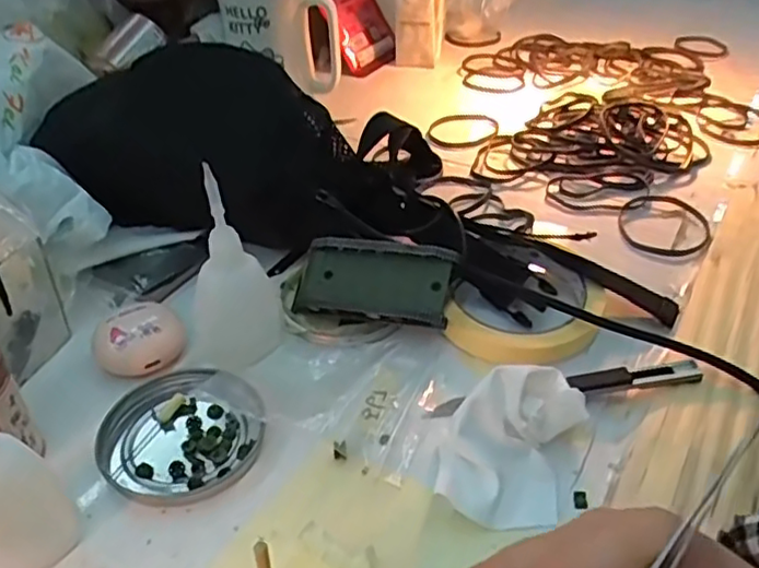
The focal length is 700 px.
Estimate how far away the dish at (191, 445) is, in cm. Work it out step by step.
Endpoints: (96, 437), (263, 437)
Real size ≈ 8.3 cm
Apparent size = 263 - 96 = 167 px
Depth = focal length * real size / apparent size = 700 * 8.3 / 167 = 34.8 cm
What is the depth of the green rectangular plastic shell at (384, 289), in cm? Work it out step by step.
Endpoints: (300, 274), (450, 291)
Real size ≈ 8.6 cm
Apparent size = sqrt((450 - 300)^2 + (291 - 274)^2) = 151 px
Depth = focal length * real size / apparent size = 700 * 8.6 / 151 = 39.9 cm
